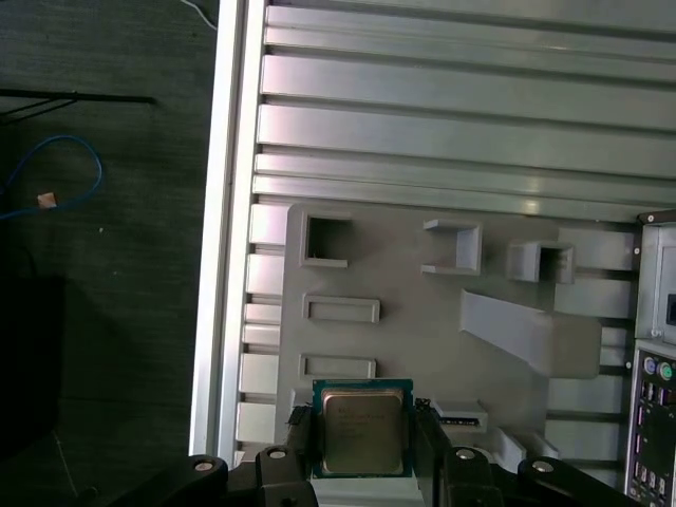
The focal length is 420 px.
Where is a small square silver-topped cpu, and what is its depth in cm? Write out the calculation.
Position in the image: (364, 428)
Endpoints: (364, 390), (364, 474)
Apparent span = 474 − 390 = 84 px
Actual span ≈ 3.1 cm
Distance from the camera = focal length × actual span ÷ apparent span = 420 × 3.1 ÷ 84 = 15.5 cm
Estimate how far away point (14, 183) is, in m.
1.147
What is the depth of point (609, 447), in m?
0.344
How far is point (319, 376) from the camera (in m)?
0.318
